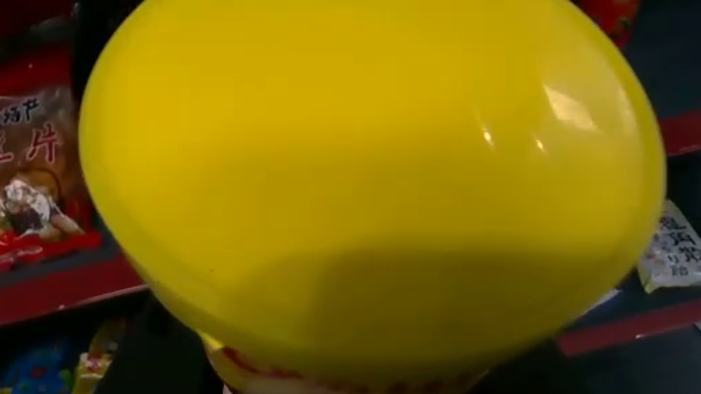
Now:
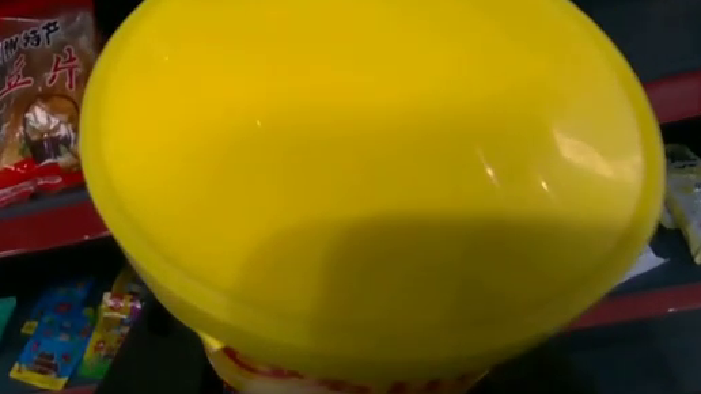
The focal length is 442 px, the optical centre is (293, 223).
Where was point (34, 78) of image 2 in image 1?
[14, 153]
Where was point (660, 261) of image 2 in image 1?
[616, 292]
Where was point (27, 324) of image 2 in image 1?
[0, 391]
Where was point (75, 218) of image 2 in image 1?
[53, 287]
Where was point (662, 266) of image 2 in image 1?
[618, 297]
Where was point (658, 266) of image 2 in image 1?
[614, 297]
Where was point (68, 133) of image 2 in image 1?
[48, 205]
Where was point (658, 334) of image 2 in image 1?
[624, 361]
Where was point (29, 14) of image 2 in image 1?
[8, 92]
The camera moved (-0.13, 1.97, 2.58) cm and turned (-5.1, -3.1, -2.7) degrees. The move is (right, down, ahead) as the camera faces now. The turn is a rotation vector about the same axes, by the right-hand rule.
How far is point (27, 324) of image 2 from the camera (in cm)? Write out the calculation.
Same point in image 1: (0, 391)
Lens distortion: small
With the camera's turn undone = (0, 391) rotated by (5.1, 3.1, 2.7) degrees = (34, 330)
Parallax in x = 34 - 27 = 7 px, too small to triangulate
Estimated depth ~ 91.6 cm
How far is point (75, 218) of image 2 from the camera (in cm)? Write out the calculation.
Same point in image 1: (53, 287)
Lens distortion: small
With the camera's turn undone = (53, 287) rotated by (5.1, 3.1, 2.7) degrees = (83, 236)
Parallax in y = 236 - 218 = 18 px
Pixels from centre = 236 - 223 = 13 px
Depth = (focal length * move down - pixels from centre * move ahead) / parallax = (442 * 1.97 - 13 * 2.58) / 18 = (870.74 - 33.54) / 18 = 837.2 / 18 = 46.5 cm
